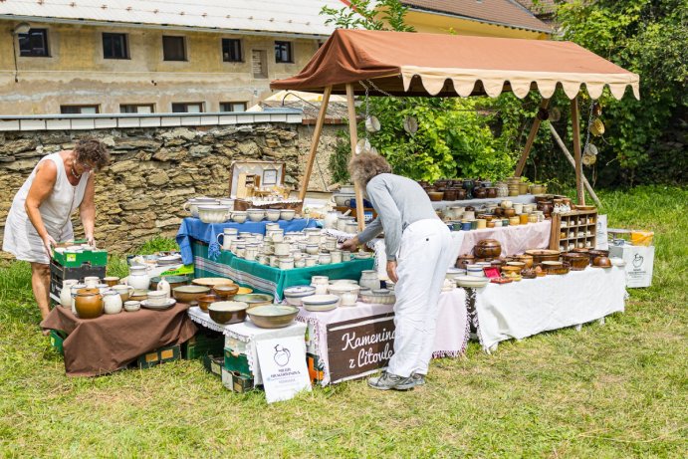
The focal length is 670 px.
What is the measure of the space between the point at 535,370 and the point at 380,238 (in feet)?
5.19

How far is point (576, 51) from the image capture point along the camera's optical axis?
710 centimetres

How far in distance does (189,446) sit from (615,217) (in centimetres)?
841

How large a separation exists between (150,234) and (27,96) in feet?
25.0

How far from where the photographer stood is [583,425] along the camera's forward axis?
12.9 ft

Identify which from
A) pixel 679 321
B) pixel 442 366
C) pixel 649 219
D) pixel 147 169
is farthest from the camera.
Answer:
pixel 649 219

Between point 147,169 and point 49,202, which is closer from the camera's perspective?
point 49,202

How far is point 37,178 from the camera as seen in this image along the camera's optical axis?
506 cm

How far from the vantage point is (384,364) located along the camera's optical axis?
4.78 meters

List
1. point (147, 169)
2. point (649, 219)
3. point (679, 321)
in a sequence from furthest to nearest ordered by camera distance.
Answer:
point (649, 219) → point (147, 169) → point (679, 321)

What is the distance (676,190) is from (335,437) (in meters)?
10.5

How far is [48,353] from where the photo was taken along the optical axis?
16.6 feet

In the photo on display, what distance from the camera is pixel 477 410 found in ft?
13.5

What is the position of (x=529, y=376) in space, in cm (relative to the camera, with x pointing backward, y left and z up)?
(-466, -128, -102)

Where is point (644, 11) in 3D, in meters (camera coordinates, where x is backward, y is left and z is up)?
(-12.38, -5.53, 4.01)

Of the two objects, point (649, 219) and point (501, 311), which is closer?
point (501, 311)

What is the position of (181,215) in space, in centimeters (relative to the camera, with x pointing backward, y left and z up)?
(-859, 207, 18)

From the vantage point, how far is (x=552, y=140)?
12586mm

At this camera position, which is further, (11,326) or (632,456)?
(11,326)

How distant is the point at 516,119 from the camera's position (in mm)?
11594

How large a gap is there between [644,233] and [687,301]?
3.00ft

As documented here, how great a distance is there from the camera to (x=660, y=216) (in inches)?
404

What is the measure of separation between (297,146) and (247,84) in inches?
350
